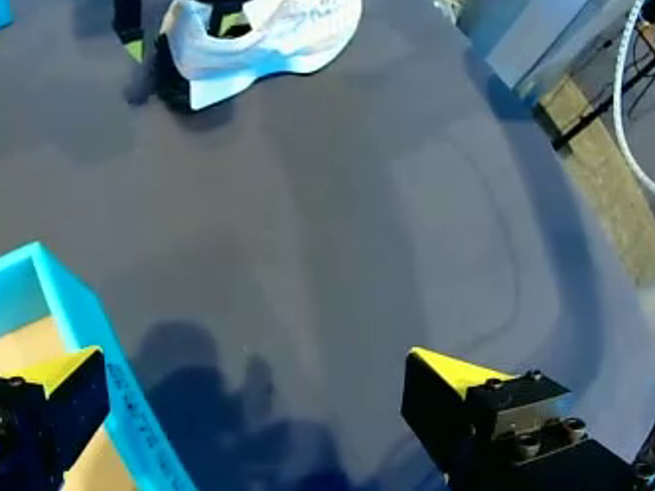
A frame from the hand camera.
Q: The surface at column 373, row 304 is how far from the surface at column 40, row 290?
[A] 18.1 cm
[B] 50.7 cm
[C] 30.3 cm
A: [C] 30.3 cm
Q: Report the point-to-point distance between the surface at column 442, row 284 and the surface at column 579, row 316.
[A] 16.8 cm
[B] 23.6 cm
A: [B] 23.6 cm
Q: The surface at column 442, row 284 vs the surface at column 40, row 290, which is nearer the lens?
[A] the surface at column 442, row 284
[B] the surface at column 40, row 290
A: [B] the surface at column 40, row 290
Q: What is the Euclidean distance between the surface at column 377, row 166 and the surface at column 227, row 22?
[A] 22.8 cm
[B] 47.5 cm
A: [A] 22.8 cm
Q: Estimate the camera's range to the surface at column 579, row 316.
[A] 49.6 cm
[B] 82.6 cm
A: [A] 49.6 cm
Q: Tell me how far into the scene the surface at column 227, row 22 sits, measured from the camera.
[A] 60.8 cm
[B] 36.6 cm
A: [B] 36.6 cm
Q: What's the camera depth reading for the surface at column 377, row 166?
[A] 25.5 cm
[B] 86.2 cm
[C] 13.9 cm
[D] 46.9 cm
A: [D] 46.9 cm
Q: Estimate the camera's range to the surface at column 373, row 304.
[A] 59.5 cm
[B] 41.6 cm
A: [B] 41.6 cm
